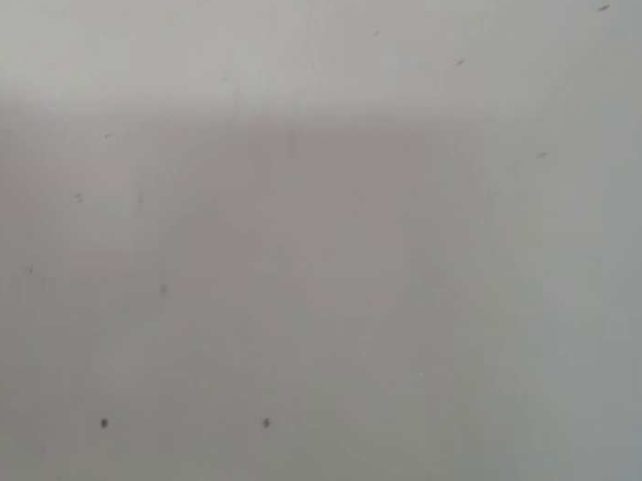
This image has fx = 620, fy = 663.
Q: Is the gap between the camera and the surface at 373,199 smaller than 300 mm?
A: Yes.
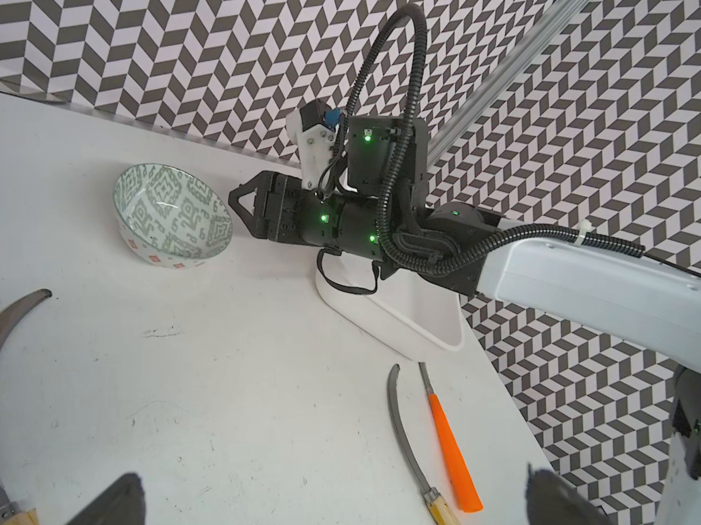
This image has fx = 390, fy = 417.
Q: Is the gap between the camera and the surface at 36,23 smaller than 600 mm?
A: Yes.
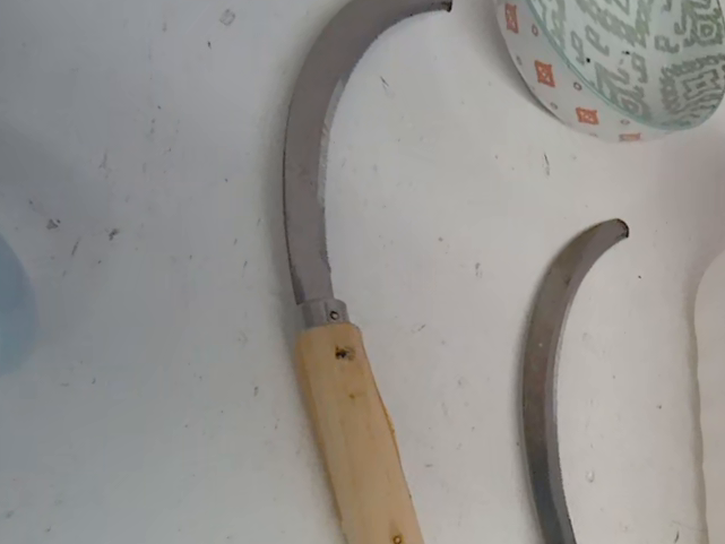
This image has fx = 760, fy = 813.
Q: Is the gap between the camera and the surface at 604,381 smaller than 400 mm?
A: Yes.
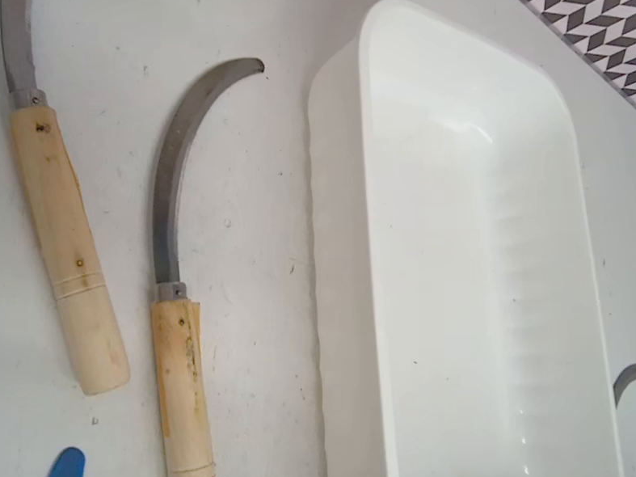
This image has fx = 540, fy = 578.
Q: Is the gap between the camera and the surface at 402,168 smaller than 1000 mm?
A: Yes.
